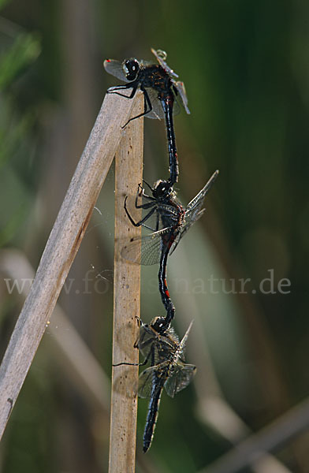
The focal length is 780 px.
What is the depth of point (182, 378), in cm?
20.6
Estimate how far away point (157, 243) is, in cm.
19.1
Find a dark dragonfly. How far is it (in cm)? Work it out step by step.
Position in the image: (162, 230)
Edges: (167, 322), (172, 188)
Size in the image = sqrt((172 - 167)^2 + (322 - 188)^2) = 134 px
Actual size: about 3.3 cm
Distance = focal length * actual size / size in the image = 780 * 3.3 / 134 = 19.2 cm
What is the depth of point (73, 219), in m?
0.162
